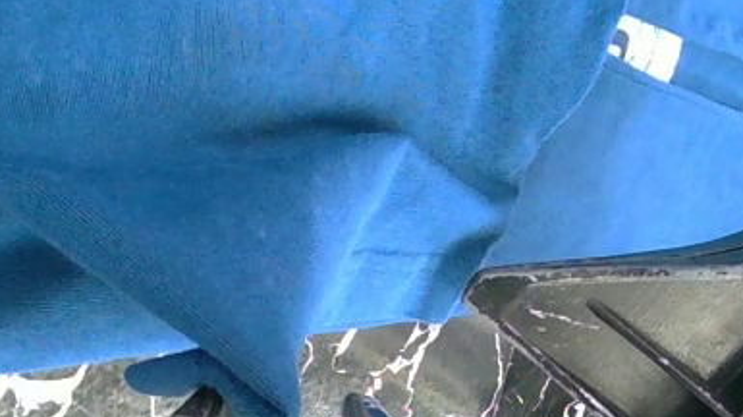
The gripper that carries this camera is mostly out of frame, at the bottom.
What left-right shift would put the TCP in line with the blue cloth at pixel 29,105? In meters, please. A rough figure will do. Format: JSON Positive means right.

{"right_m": -0.05}

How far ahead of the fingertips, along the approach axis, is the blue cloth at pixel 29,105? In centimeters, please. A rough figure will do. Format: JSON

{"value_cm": 4}

